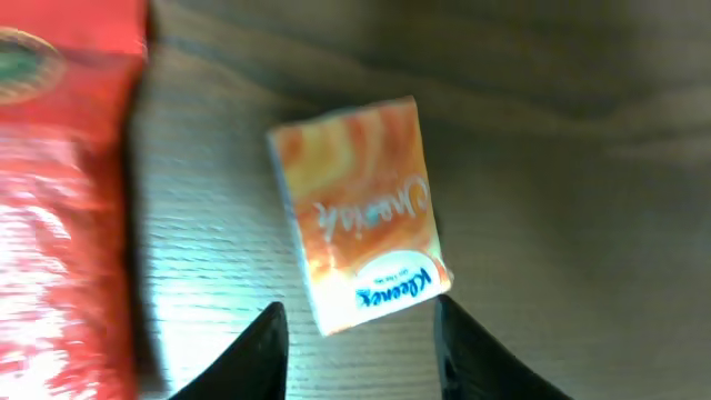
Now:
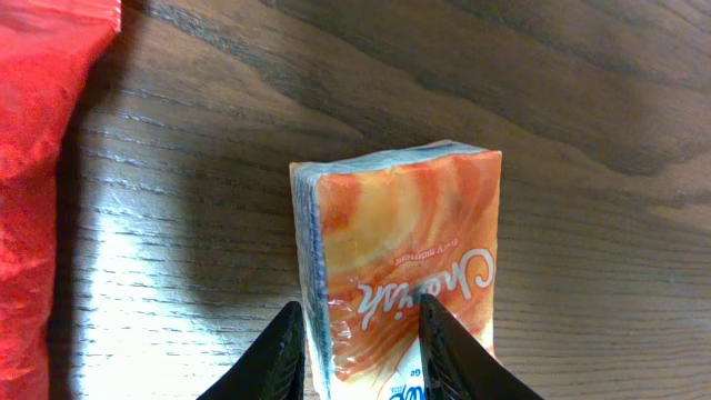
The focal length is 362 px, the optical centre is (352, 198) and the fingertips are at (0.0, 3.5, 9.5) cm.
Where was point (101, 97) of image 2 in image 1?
[141, 103]
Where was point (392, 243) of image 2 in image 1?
[336, 175]
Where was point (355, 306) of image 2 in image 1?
[316, 222]
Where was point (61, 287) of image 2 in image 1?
[128, 231]
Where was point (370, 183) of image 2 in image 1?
[310, 132]
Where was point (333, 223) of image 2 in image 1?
[288, 163]
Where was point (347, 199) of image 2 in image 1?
[294, 145]
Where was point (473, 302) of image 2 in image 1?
[419, 220]
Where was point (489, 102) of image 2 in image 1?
[423, 71]
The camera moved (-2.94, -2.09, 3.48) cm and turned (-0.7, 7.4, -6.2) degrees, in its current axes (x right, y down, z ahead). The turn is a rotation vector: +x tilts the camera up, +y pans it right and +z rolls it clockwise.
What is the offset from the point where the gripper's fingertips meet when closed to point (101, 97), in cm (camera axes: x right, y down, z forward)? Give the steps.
Match in image 1: (141, 103)
Lens distortion: small
Corrected for the turn = (141, 103) rotated by (0.7, -7.4, 6.2) degrees = (85, 63)
Shift in y = 63 − 97 = -34 px
Pixels from centre = 63 − 198 = -135 px
Depth = (focal length × move down − pixels from centre × move ahead) / shift = (362 × (-2.09) − (-135) × 3.48) / (-34) = (-756.58 − (-469.8)) / (-34) = -286.78 / (-34) = 8.4 cm
Right of the camera = (x − centre x) × depth / focal length = (101 − 352) × 8.4 / 362 = -5.8 cm
Down from the camera = (y − centre y) × depth / focal length = (97 − 198) × 8.4 / 362 = -2.3 cm
From the fingertips = (right, down, depth) − fingertips = (-5.8, -2.3, 8.4) − (0.0, 3.5, 9.5) = (-5.8, -5.8, -1.1) cm
Is that point where the fingertips would close? no
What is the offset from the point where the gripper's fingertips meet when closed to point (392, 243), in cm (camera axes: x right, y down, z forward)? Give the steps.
Match in image 1: (336, 175)
Lens distortion: small
Corrected for the turn = (336, 175) rotated by (0.7, -7.4, 6.2) degrees = (292, 166)
Shift in x = 292 − 392 = -100 px
Pixels from centre = 292 − 352 = -60 px
Depth = (focal length × move right − pixels from centre × move ahead) / shift = (362 × (-2.94) − (-60) × 3.48) / (-100) = (-1064.28 − (-208.8)) / (-100) = -855.48 / (-100) = 8.6 cm
Right of the camera = (x − centre x) × depth / focal length = (392 − 352) × 8.6 / 362 = 1.0 cm
Down from the camera = (y − centre y) × depth / focal length = (243 − 198) × 8.6 / 362 = 1.1 cm
From the fingertips = (right, down, depth) − fingertips = (1.0, 1.1, 8.6) − (0.0, 3.5, 9.5) = (1.0, -2.4, -0.9) cm
Is that point where the fingertips would close? no
